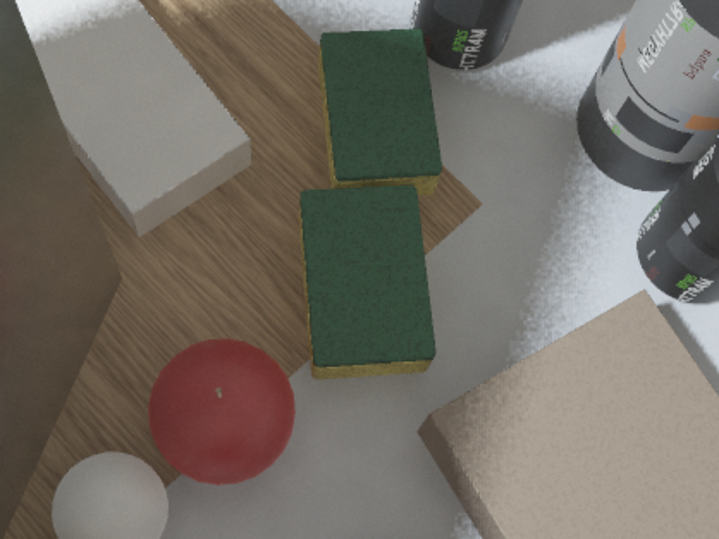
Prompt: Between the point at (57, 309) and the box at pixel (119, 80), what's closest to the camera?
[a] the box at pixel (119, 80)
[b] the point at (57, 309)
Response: b

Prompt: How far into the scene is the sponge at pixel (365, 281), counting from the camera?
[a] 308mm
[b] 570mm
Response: b

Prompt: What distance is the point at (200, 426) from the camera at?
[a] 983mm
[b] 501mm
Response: b

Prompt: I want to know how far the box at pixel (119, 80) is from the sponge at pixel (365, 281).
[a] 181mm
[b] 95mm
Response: a

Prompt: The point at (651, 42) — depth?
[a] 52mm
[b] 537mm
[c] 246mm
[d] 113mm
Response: b

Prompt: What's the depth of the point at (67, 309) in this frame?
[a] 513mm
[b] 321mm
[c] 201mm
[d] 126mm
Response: a

